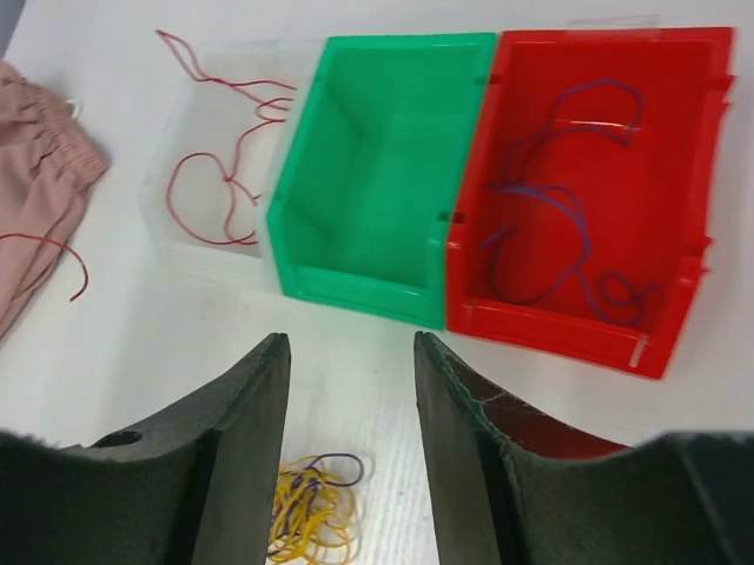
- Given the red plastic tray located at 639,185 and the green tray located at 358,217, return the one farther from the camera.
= green tray
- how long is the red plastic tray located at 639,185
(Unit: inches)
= 7.2
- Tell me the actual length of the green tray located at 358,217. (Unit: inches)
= 7.1
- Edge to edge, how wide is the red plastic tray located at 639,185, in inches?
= 4.7
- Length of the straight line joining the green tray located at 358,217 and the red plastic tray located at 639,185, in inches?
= 7.6
